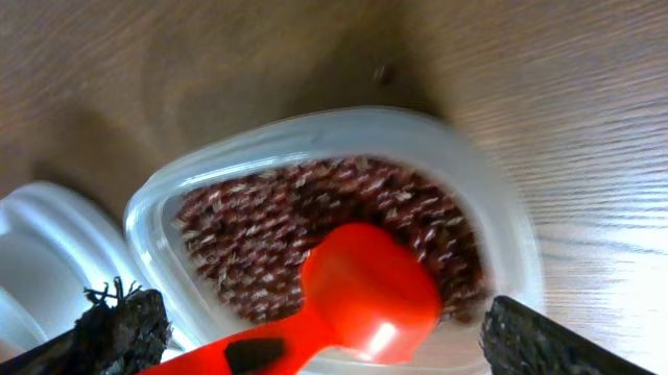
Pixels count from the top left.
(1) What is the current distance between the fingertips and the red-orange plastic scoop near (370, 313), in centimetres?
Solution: 2.9 cm
